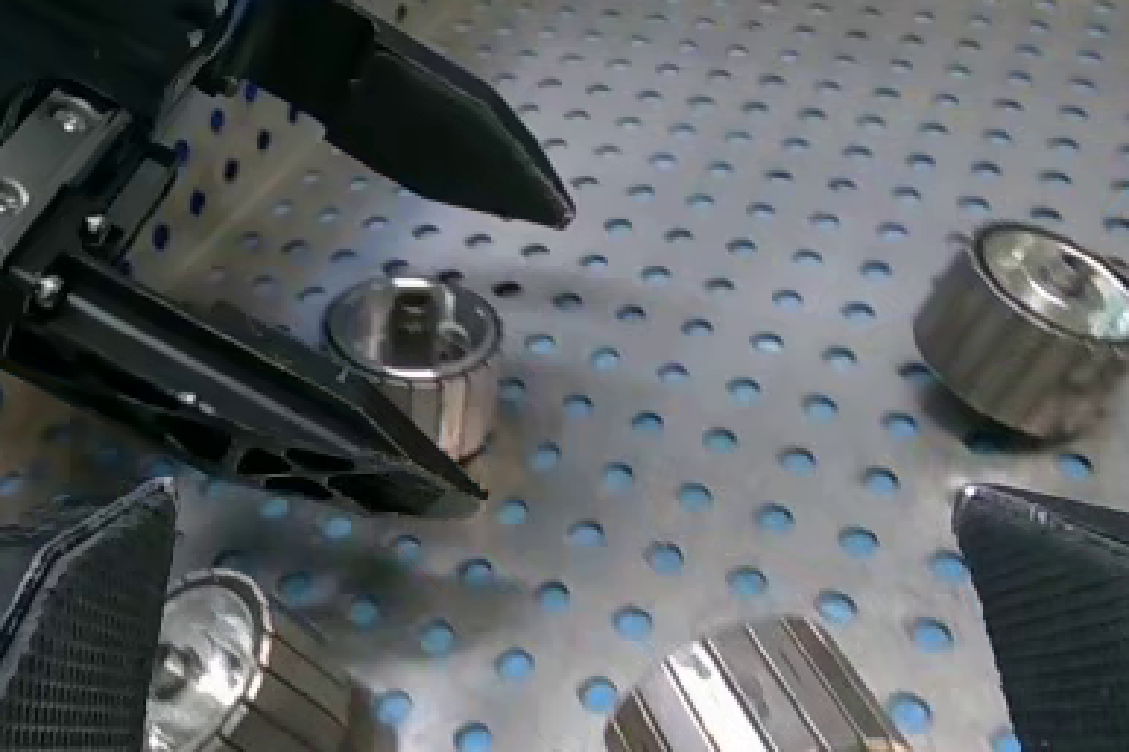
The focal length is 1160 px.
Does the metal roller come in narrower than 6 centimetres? Yes.
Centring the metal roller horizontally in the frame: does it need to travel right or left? Left.
